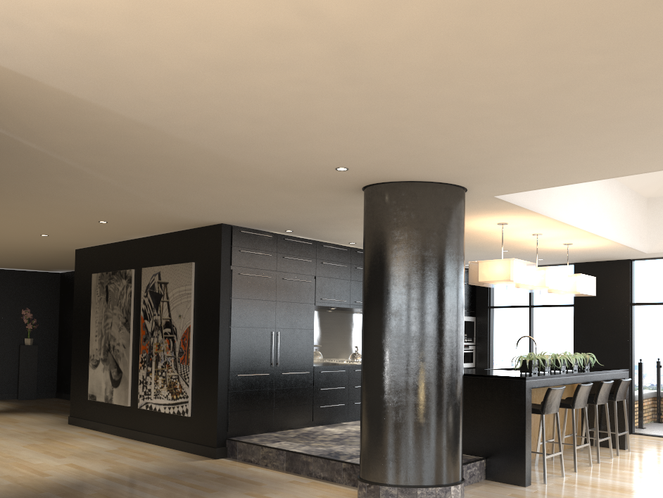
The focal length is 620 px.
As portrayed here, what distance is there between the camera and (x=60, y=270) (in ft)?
43.6

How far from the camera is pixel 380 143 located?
4.28 m

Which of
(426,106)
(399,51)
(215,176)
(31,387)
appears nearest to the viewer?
(399,51)

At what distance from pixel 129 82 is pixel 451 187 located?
9.47 feet

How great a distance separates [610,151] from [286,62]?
249 cm

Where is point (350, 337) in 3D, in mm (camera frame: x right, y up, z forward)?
(299, -1418, 9855)

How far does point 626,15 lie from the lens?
8.53ft

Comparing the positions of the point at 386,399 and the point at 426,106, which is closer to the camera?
the point at 426,106

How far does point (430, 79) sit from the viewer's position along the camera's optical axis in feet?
10.7

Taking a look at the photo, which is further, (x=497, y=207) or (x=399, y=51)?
(x=497, y=207)

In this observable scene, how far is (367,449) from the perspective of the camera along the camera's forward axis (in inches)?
201

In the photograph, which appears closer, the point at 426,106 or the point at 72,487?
the point at 426,106

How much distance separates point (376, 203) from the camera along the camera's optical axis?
5.34m

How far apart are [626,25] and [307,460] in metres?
4.89

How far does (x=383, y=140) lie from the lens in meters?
4.22

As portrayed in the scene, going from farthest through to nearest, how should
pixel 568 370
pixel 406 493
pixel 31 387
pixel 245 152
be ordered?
1. pixel 31 387
2. pixel 568 370
3. pixel 406 493
4. pixel 245 152

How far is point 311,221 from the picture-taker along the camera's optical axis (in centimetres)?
714

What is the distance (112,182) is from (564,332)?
7.89 m

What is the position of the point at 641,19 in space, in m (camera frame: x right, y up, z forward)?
(1.26, 0.93, 2.63)

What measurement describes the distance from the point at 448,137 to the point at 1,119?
2.81 m

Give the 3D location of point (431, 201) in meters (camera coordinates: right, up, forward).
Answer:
(0.83, 0.39, 5.26)

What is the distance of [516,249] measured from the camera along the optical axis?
8944 millimetres

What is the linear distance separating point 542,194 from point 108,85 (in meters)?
4.61
